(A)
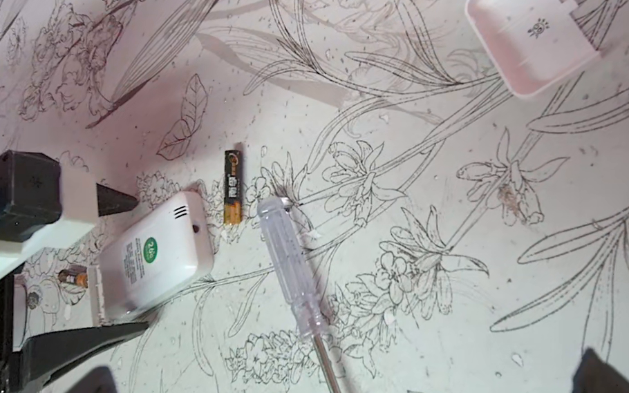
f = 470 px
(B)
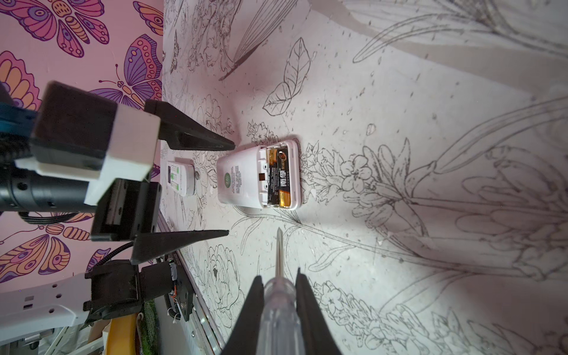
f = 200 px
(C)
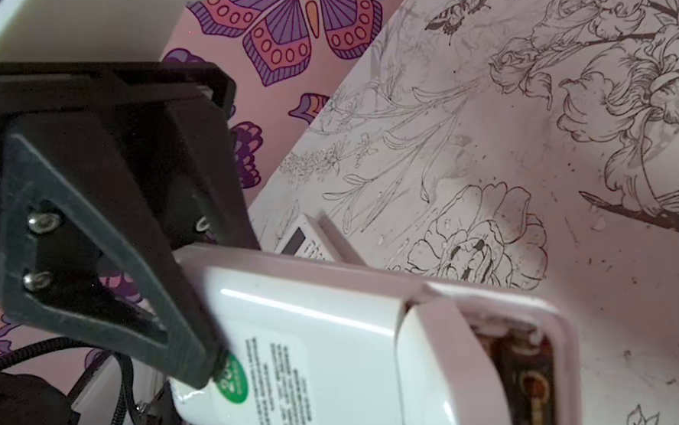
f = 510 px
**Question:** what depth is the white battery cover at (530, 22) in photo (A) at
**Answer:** Depth: 7.6 inches.

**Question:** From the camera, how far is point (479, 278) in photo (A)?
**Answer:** That's 8.1 inches.

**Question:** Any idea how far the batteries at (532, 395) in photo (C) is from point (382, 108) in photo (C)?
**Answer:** About 15.7 inches.

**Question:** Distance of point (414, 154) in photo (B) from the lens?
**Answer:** Roughly 4.0 inches.

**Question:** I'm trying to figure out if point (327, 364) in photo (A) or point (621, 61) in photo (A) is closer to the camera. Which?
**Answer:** Point (621, 61) in photo (A).

